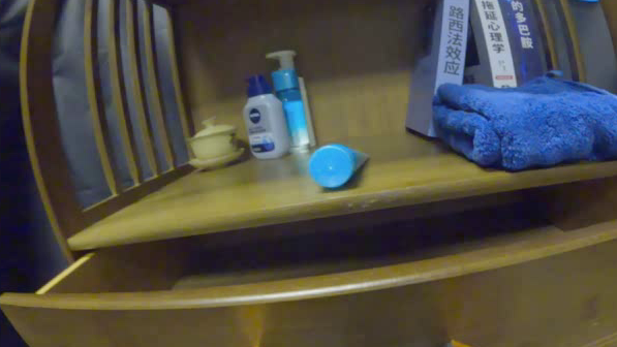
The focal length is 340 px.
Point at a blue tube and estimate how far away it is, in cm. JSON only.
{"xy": [336, 165], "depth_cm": 22.9}
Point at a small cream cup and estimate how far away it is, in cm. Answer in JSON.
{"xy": [215, 143], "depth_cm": 44.6}
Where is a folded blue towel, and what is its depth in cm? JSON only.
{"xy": [543, 119], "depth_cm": 19.3}
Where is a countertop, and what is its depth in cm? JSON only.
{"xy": [266, 200], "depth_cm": 24.5}
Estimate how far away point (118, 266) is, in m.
0.27
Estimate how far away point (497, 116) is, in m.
0.20
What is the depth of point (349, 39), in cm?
47.2
